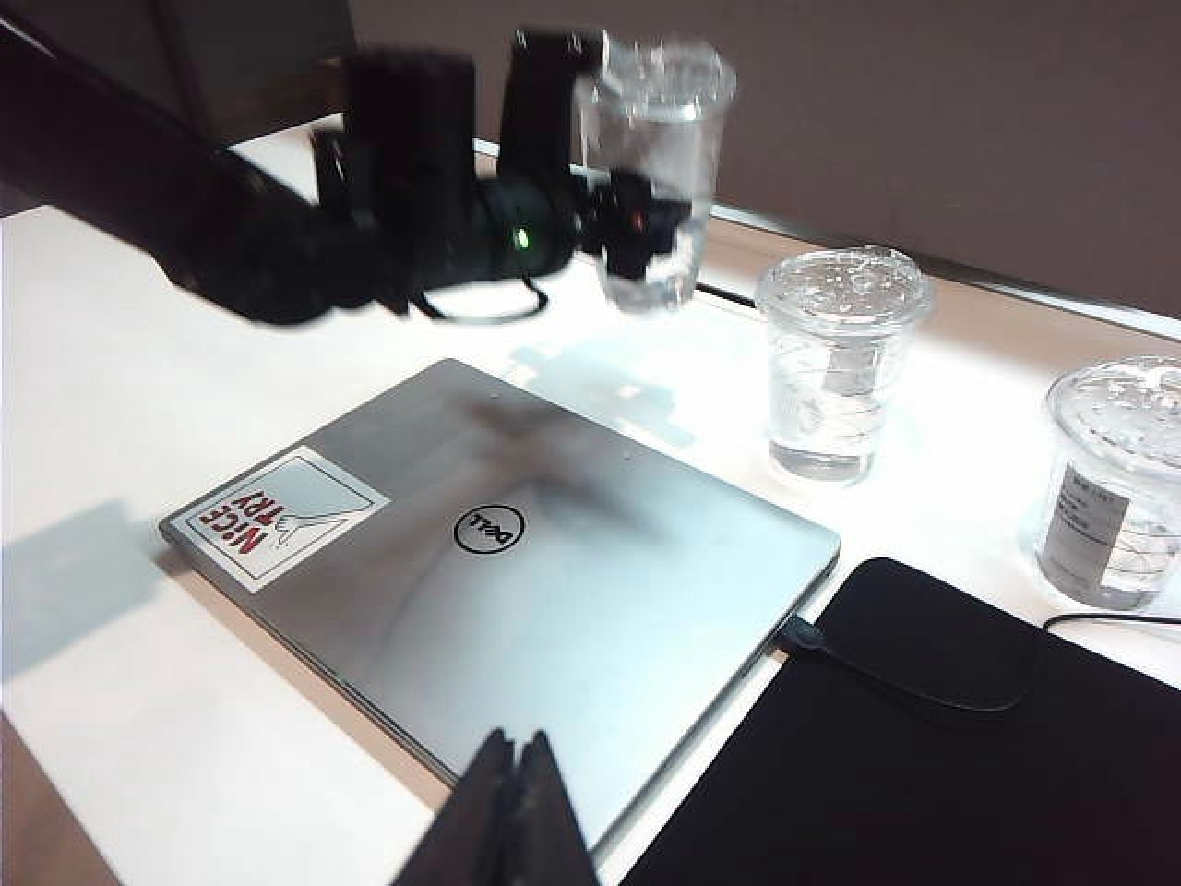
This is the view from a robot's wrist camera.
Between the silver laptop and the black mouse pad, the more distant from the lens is the silver laptop.
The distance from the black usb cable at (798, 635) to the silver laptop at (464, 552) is 181 mm.
